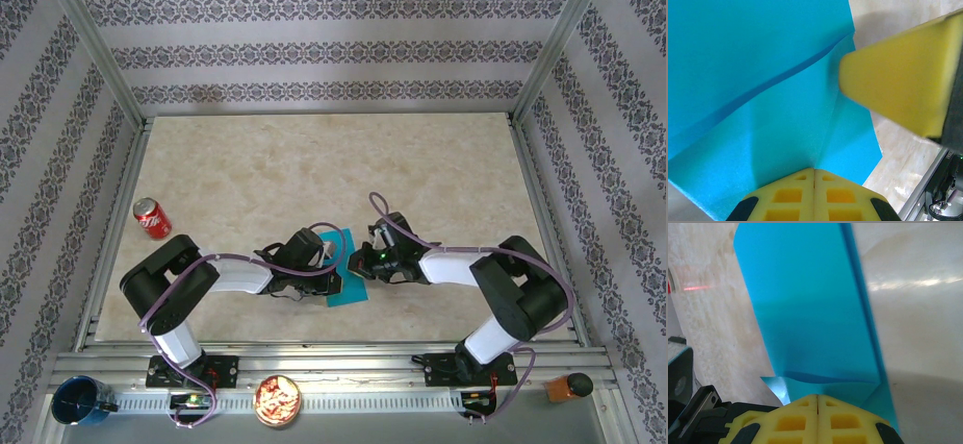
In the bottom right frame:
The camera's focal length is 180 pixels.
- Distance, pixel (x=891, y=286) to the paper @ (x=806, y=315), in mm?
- 50 millimeters.
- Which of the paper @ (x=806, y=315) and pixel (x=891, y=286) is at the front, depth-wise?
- Pixel (x=891, y=286).
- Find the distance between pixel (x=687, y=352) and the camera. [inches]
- 3.8 inches.
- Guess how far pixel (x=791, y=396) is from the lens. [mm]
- 136 millimeters.
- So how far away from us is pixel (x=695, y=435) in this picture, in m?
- 0.113 meters.
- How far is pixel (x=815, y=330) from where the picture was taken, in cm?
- 10.1 centimeters.
